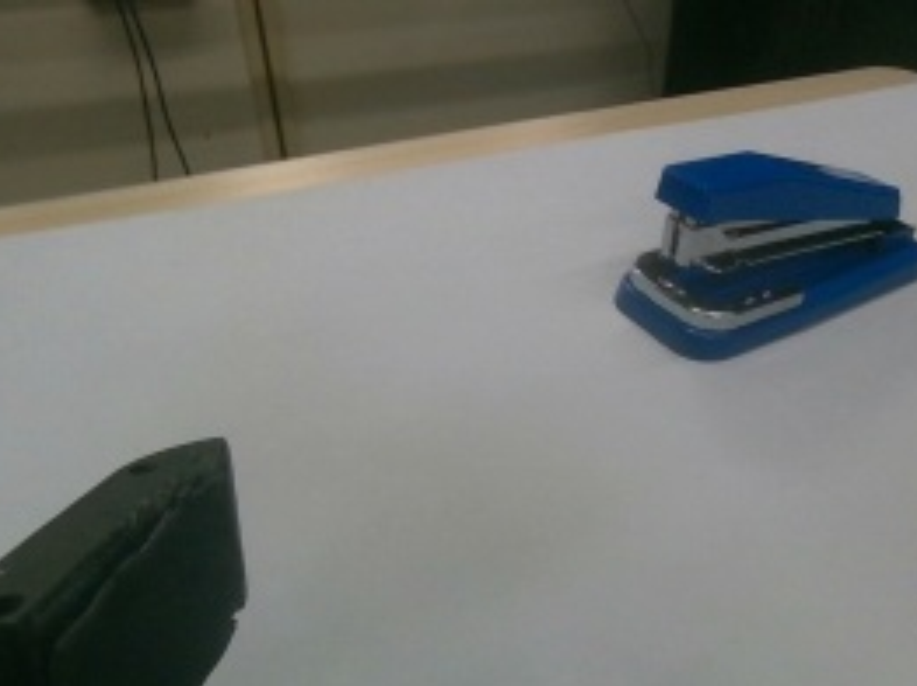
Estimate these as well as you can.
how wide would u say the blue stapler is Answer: 2.6 in
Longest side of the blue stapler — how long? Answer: 4.4 in
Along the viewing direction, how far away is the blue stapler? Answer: 11.3 in
